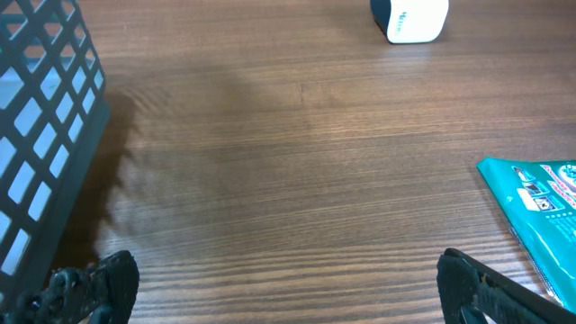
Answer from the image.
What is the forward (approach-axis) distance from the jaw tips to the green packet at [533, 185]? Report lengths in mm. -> 159
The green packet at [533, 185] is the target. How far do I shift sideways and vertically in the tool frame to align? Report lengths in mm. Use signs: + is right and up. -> [225, -64]
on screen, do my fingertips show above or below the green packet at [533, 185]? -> below
